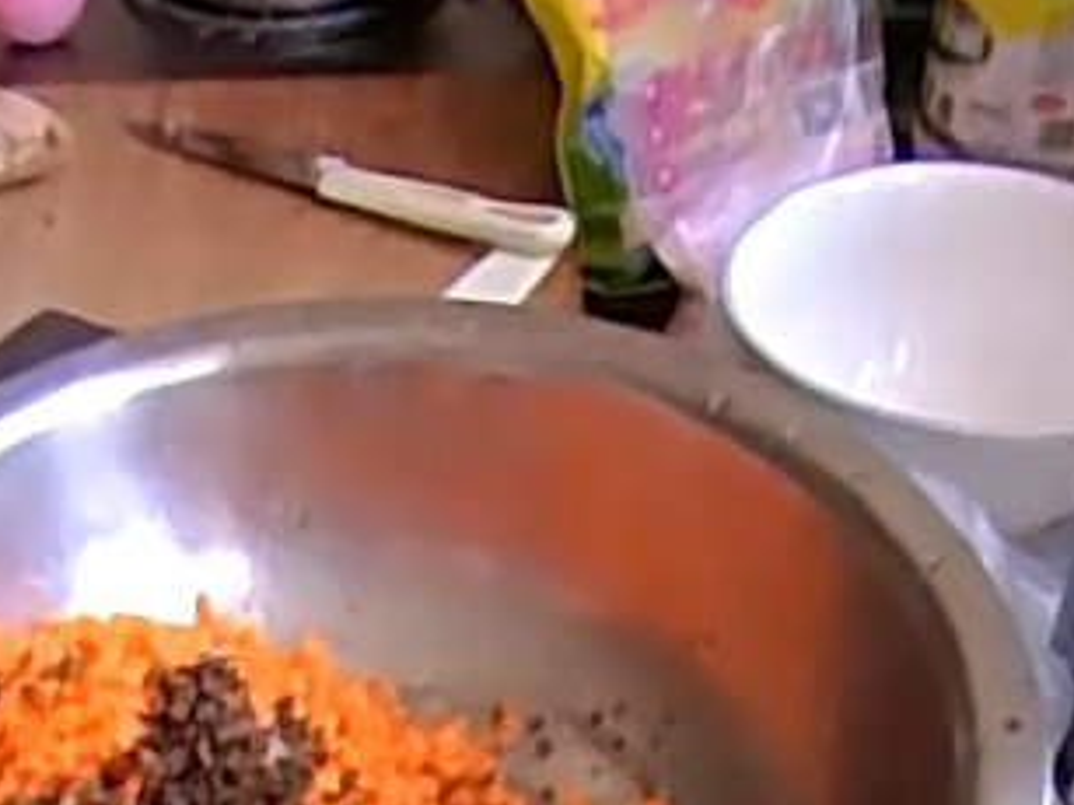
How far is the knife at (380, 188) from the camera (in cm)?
77.4
